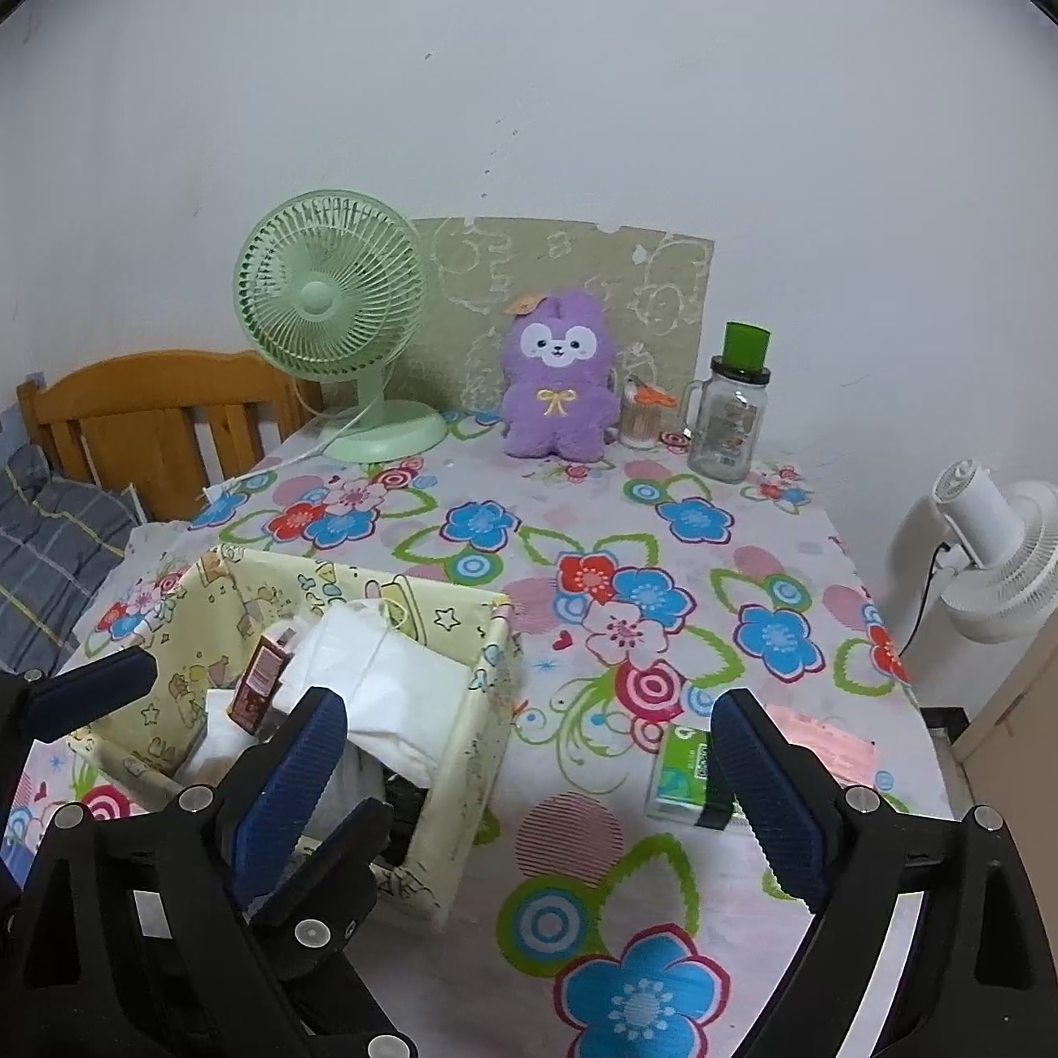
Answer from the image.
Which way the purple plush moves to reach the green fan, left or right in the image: left.
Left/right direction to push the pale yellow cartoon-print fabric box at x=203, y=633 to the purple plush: right.
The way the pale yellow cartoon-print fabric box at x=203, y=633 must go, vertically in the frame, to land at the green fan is up.
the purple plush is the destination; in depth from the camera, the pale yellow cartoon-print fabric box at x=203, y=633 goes farther
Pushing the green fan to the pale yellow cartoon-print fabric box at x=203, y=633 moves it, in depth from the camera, closer
